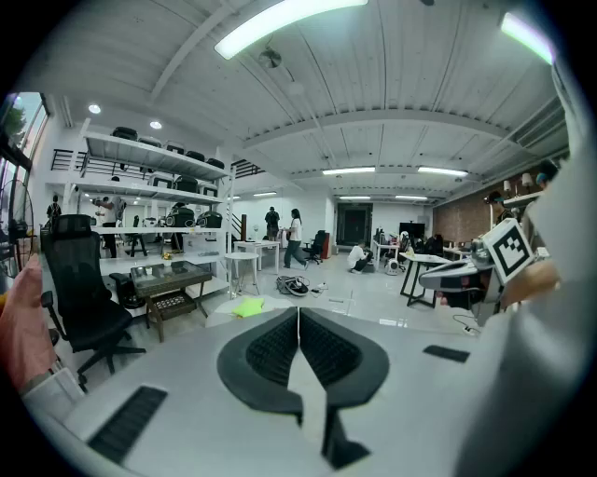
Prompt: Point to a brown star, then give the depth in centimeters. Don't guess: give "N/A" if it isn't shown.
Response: N/A

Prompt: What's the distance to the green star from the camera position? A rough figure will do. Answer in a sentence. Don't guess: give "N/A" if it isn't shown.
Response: Judging by eye, the green star is 126 cm from the camera.

